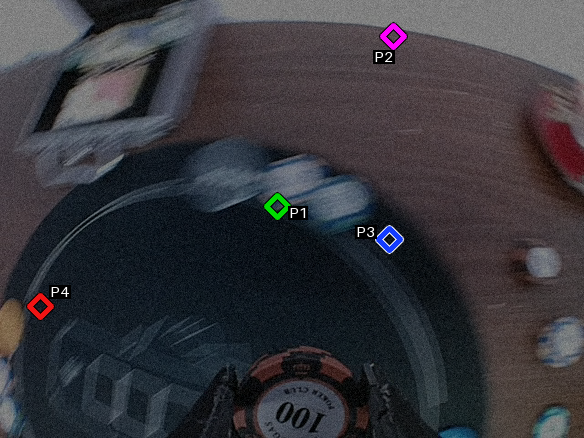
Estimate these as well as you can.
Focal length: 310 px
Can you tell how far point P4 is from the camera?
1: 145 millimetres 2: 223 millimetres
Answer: 2
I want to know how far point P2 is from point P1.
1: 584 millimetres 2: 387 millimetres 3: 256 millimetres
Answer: 3
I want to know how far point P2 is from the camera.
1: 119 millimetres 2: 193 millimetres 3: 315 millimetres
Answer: 3
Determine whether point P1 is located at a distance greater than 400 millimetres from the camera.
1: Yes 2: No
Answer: 2
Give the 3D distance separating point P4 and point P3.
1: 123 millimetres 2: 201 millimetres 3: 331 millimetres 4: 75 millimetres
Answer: 3
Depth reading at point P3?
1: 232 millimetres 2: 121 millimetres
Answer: 1
